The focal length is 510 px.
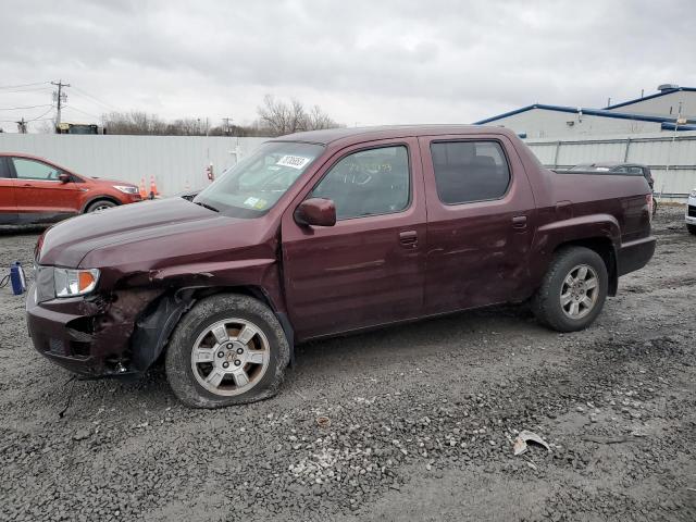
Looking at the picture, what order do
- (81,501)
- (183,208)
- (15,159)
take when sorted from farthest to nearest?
(15,159) > (183,208) > (81,501)

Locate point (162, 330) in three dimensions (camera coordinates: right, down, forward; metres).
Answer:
(-1.17, 0.44, 3.21)

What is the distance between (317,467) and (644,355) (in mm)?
3045

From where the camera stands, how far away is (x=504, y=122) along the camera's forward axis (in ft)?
129

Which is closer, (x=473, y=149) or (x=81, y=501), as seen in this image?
(x=81, y=501)

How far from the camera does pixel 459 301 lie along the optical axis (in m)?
4.16

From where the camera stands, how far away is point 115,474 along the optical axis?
9.05 ft

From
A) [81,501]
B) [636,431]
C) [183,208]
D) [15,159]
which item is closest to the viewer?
[81,501]

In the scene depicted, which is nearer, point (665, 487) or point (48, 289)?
point (665, 487)

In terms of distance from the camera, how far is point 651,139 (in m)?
20.0

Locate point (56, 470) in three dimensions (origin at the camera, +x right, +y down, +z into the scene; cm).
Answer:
(-160, 115, 279)

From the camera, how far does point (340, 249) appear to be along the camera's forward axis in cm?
358

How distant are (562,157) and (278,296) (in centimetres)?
2296

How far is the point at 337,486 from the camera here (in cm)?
265

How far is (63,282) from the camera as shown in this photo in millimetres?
3199

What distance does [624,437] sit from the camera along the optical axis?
10.1 feet

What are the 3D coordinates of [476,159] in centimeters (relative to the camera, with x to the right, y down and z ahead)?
(107, -85, 424)

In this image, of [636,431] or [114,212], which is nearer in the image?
[636,431]

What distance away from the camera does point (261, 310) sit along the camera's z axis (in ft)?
11.3

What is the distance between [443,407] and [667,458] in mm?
1288

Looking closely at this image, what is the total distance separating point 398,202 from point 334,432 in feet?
5.61

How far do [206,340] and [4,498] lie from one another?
51.7 inches

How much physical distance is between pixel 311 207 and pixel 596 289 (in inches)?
118
